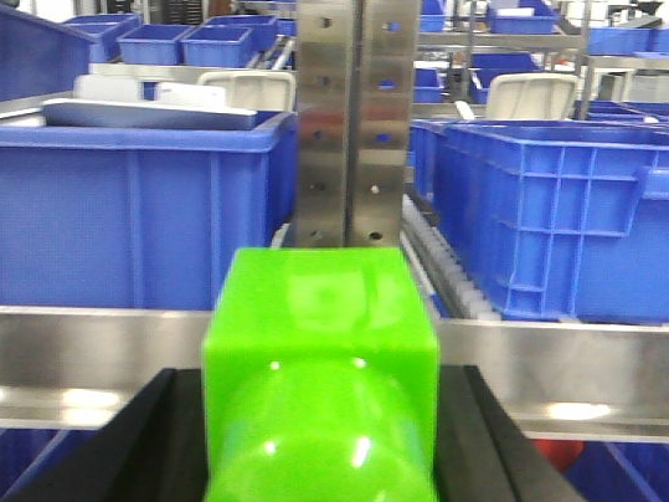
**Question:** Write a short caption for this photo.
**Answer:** Green block before shelves of blue bins

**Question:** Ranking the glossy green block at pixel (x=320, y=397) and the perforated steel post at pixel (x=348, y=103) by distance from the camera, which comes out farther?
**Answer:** perforated steel post

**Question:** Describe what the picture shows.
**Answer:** A bright, glossy green block-like object is in the foreground near dark gripper parts, with metal shelving holding blue bins and some white containers behind it.

